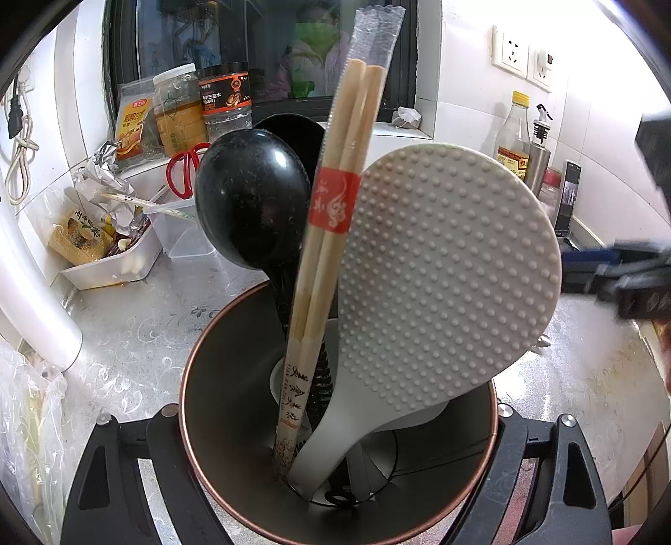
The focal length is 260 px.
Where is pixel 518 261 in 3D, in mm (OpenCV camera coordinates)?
(36, -5, 41)

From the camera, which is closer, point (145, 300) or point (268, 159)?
point (268, 159)

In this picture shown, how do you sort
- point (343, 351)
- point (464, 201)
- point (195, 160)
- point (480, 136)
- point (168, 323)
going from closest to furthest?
1. point (464, 201)
2. point (343, 351)
3. point (168, 323)
4. point (195, 160)
5. point (480, 136)

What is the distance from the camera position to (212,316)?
247 mm

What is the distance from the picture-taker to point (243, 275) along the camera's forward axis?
292 mm

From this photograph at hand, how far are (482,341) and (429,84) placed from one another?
446 millimetres

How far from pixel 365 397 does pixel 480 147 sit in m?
0.48

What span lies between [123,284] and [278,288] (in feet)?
1.18

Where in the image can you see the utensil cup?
(218,402)

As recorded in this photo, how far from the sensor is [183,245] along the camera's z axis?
0.991 feet

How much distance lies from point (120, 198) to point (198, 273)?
0.15 m

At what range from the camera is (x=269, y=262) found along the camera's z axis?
0.07 meters

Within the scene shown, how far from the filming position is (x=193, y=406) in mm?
72

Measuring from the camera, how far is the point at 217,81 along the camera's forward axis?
0.24m

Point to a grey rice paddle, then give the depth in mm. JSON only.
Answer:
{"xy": [444, 268], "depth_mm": 51}

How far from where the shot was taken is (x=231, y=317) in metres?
0.09

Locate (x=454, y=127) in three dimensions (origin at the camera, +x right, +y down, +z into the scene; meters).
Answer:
(0.200, -0.266, 0.332)

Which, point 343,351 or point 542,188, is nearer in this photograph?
point 343,351

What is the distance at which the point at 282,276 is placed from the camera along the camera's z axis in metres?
0.07
